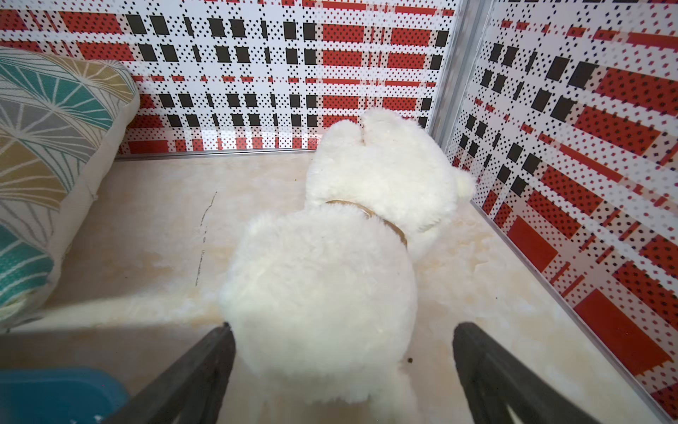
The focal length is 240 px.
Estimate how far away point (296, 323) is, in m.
0.113
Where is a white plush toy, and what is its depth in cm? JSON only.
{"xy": [319, 296], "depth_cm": 11.8}
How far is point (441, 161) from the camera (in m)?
0.214
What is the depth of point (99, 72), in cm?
32.8
